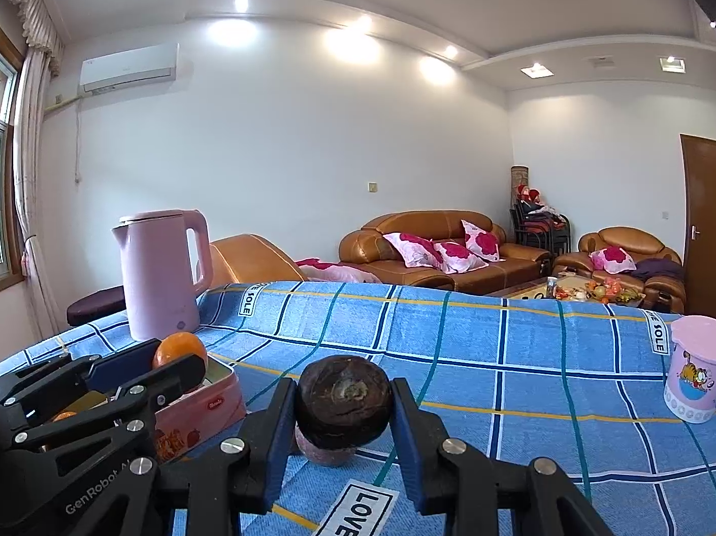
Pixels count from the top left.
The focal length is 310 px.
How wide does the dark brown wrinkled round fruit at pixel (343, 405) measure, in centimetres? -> 3.5 cm
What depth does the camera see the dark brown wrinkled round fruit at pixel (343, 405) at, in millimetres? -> 104 mm
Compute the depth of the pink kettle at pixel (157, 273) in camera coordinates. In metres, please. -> 0.440 m
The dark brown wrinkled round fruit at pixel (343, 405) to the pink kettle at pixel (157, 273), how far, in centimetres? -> 45.6 cm
